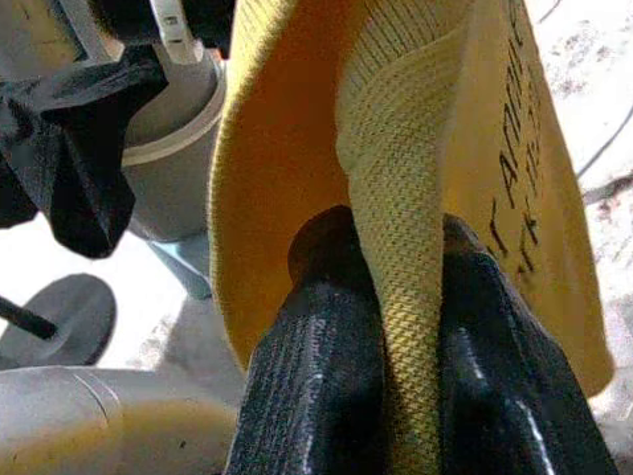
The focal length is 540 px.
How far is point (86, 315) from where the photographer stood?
111.2 centimetres

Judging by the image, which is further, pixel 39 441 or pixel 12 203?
pixel 12 203

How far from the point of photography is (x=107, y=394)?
344mm

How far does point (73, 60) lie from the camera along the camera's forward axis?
24.2 cm

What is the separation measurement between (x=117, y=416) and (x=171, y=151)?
33.2cm

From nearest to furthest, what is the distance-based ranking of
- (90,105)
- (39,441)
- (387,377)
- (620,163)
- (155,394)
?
(387,377) < (39,441) < (155,394) < (90,105) < (620,163)

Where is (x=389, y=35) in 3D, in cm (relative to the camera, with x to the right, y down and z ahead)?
(0.9, -2.5, 6.5)

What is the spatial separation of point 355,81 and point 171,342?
0.995 meters

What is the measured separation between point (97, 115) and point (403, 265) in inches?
20.38

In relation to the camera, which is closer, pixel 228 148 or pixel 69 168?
pixel 228 148

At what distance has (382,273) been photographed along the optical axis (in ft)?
0.208

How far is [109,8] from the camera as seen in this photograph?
226 millimetres

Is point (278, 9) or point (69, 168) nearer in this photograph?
point (278, 9)

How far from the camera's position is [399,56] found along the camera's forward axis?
0.065 metres

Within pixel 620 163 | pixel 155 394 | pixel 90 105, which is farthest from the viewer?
pixel 620 163

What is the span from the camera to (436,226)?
64 millimetres

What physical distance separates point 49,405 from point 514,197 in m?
0.275

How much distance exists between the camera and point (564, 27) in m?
1.056

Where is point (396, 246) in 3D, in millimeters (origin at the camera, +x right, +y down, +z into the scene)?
(10, 1, 63)

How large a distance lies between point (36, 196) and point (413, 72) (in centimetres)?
54.5

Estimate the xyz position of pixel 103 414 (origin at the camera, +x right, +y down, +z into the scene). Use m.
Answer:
(-0.127, 0.106, 0.331)

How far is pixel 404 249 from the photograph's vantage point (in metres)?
0.063
